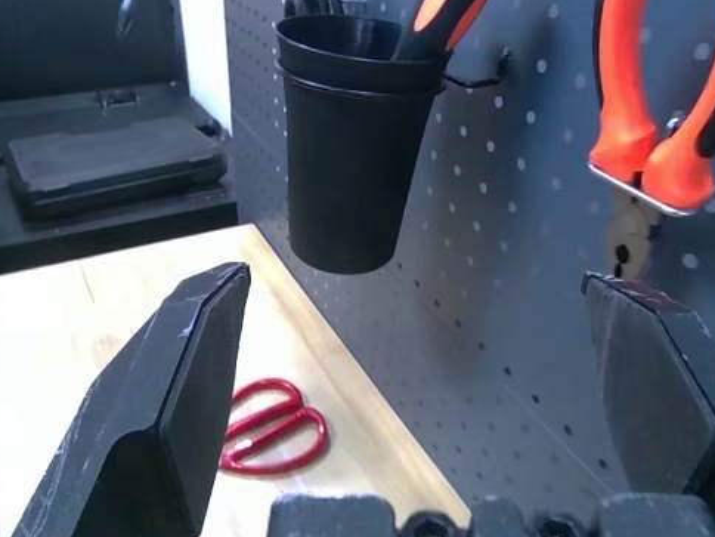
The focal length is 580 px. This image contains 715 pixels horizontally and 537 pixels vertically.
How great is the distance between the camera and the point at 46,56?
132.5 cm

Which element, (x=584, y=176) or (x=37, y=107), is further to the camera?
(x=37, y=107)

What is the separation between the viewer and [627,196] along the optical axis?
208 mm

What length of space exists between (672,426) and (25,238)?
37.27 inches

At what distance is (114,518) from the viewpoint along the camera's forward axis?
0.245 ft

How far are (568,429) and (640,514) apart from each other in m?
0.26

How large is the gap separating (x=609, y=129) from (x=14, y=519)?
1.391 ft

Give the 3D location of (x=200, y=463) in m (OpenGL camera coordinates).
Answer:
(-0.025, -0.030, -0.093)

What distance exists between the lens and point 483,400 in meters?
0.37

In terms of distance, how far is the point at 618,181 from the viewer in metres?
0.20

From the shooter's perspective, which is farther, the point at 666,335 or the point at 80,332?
the point at 80,332

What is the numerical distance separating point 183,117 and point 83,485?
1231 millimetres

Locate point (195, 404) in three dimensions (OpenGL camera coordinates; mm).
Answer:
(-25, -21, -91)

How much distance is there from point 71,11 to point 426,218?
128.4cm

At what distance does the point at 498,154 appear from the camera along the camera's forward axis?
30.4 cm

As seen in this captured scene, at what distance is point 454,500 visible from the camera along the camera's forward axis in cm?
42.3

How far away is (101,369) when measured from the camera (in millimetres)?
515

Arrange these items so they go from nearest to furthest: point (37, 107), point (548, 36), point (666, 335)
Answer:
point (666, 335)
point (548, 36)
point (37, 107)

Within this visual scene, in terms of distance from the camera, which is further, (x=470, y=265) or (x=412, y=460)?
(x=412, y=460)

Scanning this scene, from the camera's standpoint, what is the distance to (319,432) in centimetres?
46.7

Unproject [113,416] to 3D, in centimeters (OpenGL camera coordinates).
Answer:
(-3.3, -2.0, -7.9)

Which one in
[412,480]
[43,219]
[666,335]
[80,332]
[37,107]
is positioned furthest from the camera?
[37,107]

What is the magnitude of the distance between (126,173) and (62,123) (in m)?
0.37
